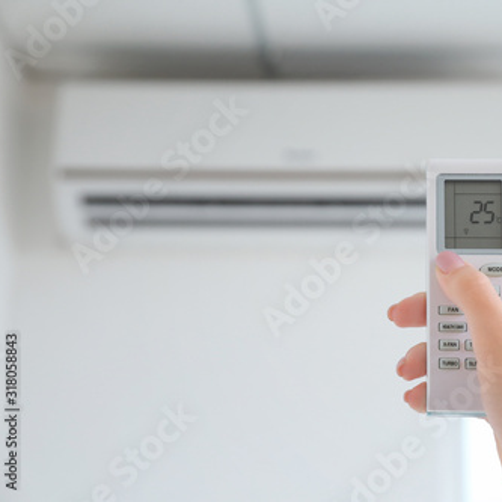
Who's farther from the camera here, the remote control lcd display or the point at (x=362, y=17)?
point at (x=362, y=17)
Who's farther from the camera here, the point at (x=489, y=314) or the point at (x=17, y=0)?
point at (x=17, y=0)
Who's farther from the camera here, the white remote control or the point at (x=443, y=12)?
point at (x=443, y=12)
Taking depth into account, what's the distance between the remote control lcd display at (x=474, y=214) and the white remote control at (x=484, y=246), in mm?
17
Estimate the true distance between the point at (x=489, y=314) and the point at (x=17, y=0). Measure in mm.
494
